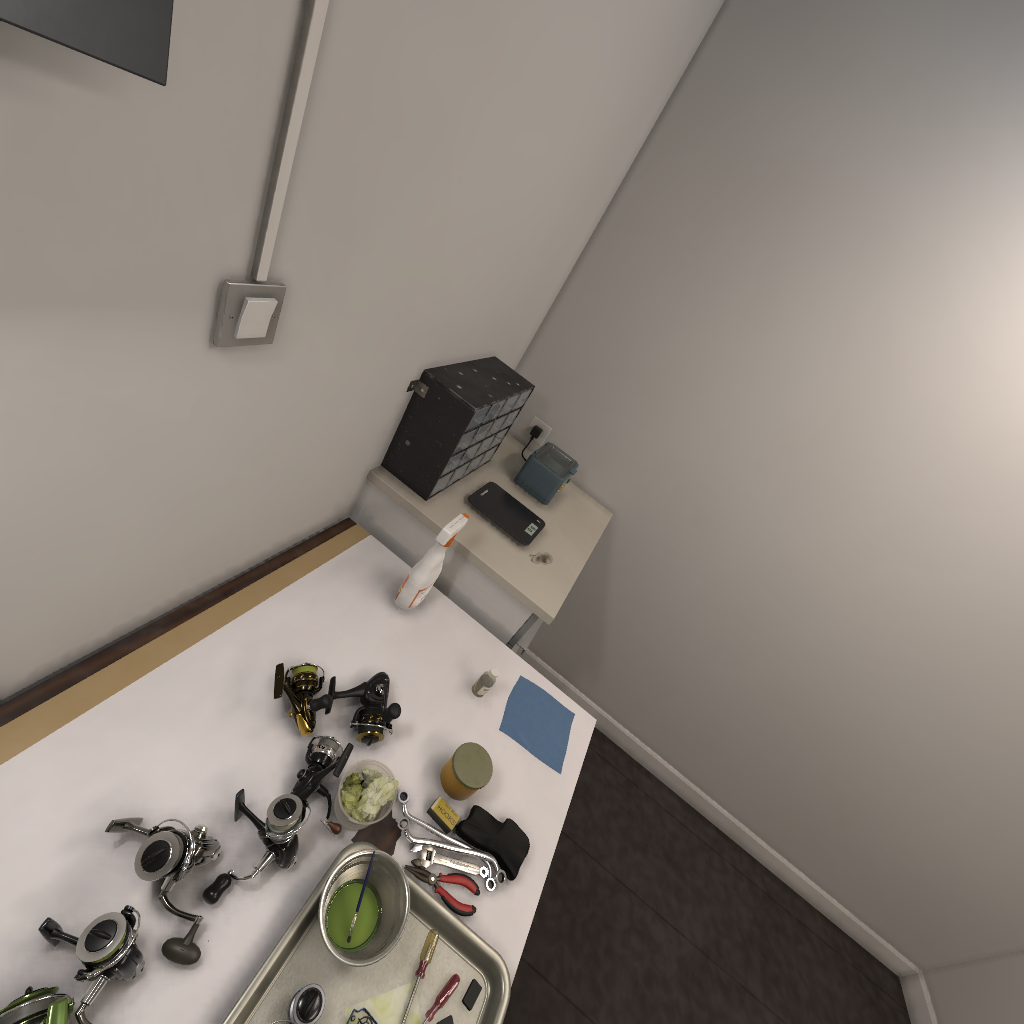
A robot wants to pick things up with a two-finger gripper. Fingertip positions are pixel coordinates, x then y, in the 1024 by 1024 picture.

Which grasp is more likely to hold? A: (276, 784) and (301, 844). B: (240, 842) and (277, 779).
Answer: A

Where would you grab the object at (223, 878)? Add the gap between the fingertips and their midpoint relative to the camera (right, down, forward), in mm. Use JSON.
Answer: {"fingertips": [[255, 818], [303, 829]], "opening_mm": 67, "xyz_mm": [-323, 435, 655]}

